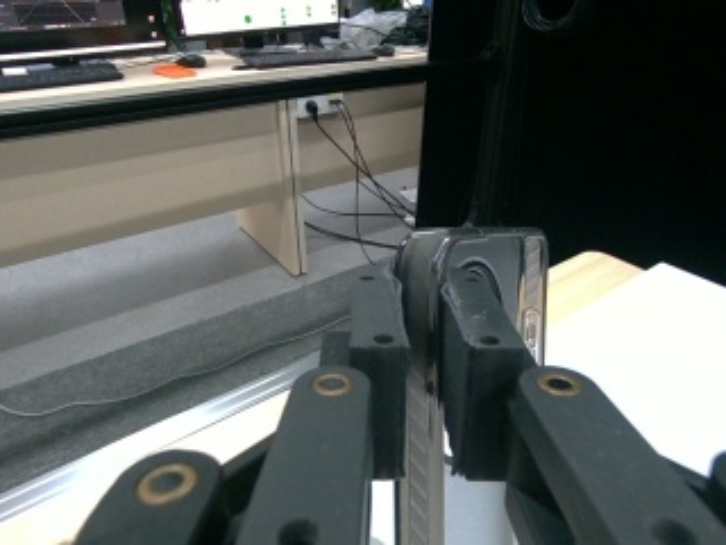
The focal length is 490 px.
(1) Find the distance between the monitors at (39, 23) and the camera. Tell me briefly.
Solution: About 1.5 meters from the camera.
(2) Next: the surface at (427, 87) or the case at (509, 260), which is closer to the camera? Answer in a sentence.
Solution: The case at (509, 260) is the nearer one.
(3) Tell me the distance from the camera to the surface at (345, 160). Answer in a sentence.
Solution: It's 1.7 meters away.
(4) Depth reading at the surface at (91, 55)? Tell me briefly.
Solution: Estimated at 1.6 meters.
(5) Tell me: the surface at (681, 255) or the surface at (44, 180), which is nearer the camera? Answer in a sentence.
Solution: It looks like the surface at (681, 255) is nearer.
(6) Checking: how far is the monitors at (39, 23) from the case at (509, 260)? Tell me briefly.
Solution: Around 1.8 meters, point to point.
